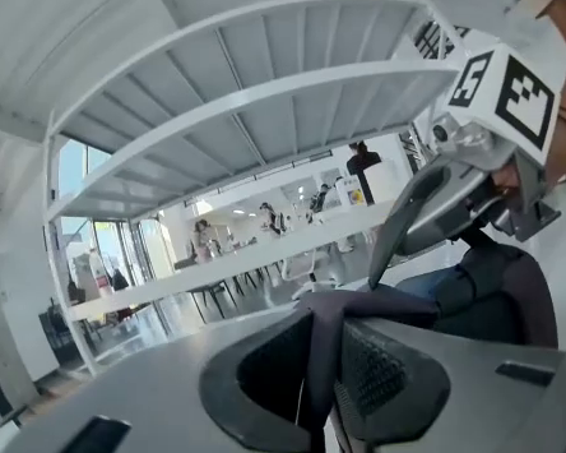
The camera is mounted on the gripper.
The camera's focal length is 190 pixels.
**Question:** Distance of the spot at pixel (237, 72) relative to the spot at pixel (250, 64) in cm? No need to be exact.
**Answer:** 8 cm

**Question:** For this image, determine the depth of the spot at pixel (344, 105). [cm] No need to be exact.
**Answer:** 66 cm

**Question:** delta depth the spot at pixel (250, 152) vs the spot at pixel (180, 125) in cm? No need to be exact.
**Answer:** 39 cm

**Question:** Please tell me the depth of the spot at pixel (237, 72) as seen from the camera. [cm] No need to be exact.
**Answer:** 80 cm

